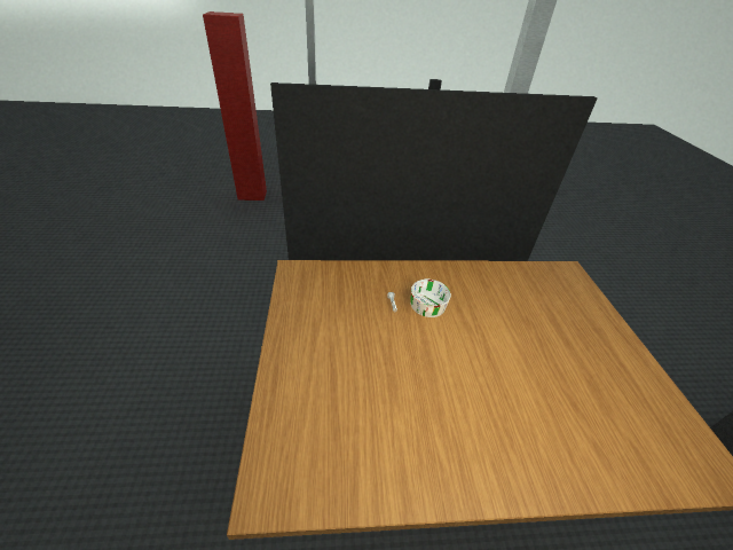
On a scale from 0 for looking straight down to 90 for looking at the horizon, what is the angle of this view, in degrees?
50
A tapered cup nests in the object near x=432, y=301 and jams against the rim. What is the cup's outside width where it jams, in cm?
11.4
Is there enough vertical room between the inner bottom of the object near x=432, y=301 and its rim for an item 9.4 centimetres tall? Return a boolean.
False
